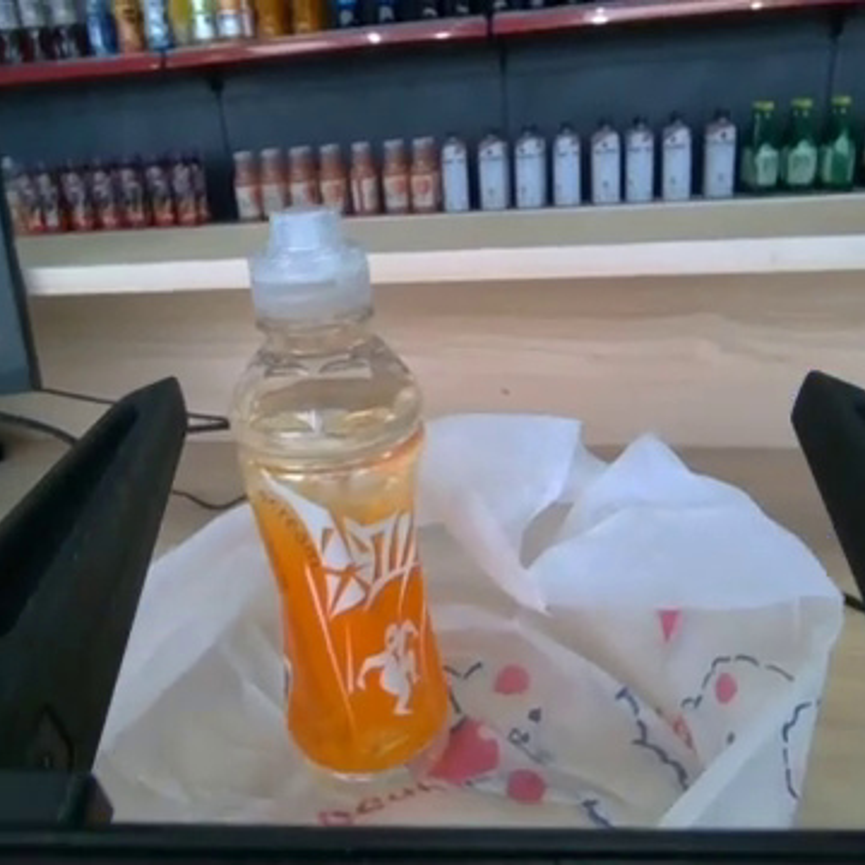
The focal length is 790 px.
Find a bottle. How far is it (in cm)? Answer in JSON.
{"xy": [327, 395], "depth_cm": 22.6}
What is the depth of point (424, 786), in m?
0.302
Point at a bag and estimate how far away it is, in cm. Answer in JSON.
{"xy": [637, 611], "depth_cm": 30.8}
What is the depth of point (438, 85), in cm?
177.0
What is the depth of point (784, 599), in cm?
28.2
